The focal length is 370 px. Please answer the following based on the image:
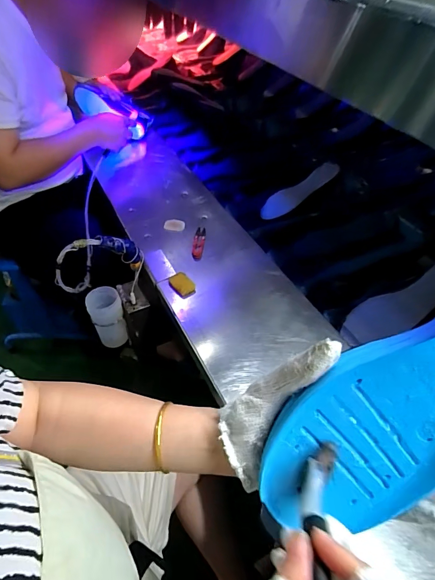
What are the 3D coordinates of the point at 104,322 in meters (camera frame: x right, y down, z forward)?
(-0.246, 0.073, 0.749)

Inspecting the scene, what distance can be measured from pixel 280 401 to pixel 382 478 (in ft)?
0.279

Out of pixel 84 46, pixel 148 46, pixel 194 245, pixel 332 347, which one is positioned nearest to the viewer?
pixel 332 347

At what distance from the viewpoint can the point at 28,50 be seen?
834mm

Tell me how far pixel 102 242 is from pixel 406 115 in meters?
0.472

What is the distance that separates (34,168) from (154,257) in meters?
0.384

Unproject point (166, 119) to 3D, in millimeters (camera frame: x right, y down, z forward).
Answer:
(-198, -610, 1339)

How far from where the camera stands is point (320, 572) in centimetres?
20.0

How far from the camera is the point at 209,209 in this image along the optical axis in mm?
903

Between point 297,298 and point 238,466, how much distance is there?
0.459m

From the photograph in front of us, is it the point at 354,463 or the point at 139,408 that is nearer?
the point at 354,463

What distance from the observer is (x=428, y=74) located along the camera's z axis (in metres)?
0.381

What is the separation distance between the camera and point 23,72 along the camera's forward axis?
0.803m

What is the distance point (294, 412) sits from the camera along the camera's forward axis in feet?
0.892

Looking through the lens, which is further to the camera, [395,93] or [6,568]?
[395,93]

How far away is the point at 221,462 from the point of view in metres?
0.301

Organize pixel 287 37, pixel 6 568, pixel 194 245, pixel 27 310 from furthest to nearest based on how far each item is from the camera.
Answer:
pixel 27 310 → pixel 194 245 → pixel 287 37 → pixel 6 568

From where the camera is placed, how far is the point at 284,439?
27.5 centimetres

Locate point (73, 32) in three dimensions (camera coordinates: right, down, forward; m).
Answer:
(-0.375, -0.654, 0.921)

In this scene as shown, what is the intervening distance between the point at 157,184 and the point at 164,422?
2.566 ft

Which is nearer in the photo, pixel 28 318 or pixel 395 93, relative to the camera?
pixel 395 93

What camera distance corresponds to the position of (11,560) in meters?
0.145

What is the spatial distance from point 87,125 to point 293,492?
91.8cm
